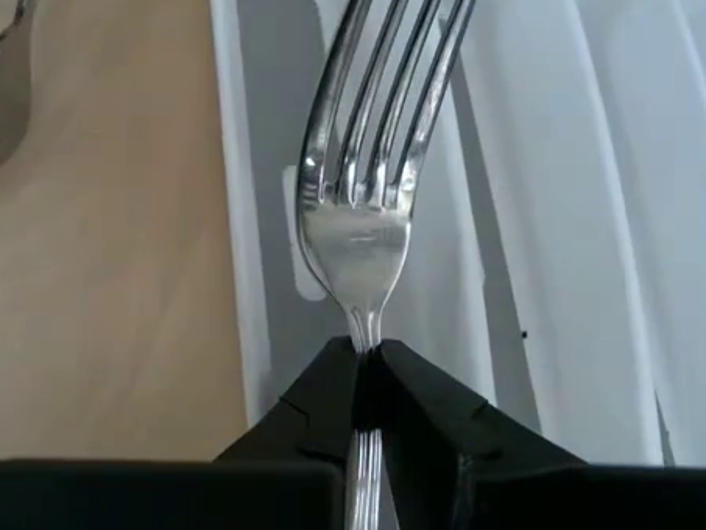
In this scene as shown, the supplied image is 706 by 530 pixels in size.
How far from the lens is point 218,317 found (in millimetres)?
137

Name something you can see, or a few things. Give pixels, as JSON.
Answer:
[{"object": "fork", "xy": [371, 162]}]

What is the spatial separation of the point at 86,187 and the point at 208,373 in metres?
0.060

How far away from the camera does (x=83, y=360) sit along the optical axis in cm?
11.9

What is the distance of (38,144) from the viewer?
0.127 m

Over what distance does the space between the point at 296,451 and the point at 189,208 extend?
9.9 cm

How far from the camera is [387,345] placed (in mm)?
101

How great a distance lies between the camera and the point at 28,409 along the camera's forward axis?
0.364ft

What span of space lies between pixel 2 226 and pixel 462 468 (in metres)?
0.121

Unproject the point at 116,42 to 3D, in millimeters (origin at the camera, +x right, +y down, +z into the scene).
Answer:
(-70, -66, 144)

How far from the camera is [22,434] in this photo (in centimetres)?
10.9

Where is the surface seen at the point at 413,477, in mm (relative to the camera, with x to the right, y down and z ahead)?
(9, 32, 77)

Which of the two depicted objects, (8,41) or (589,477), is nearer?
(589,477)

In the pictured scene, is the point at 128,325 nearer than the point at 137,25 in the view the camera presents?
Yes

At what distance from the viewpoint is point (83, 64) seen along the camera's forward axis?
13.8 cm

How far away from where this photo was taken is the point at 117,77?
142mm

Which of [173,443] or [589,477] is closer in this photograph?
[589,477]

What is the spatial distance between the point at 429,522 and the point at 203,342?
0.082 m
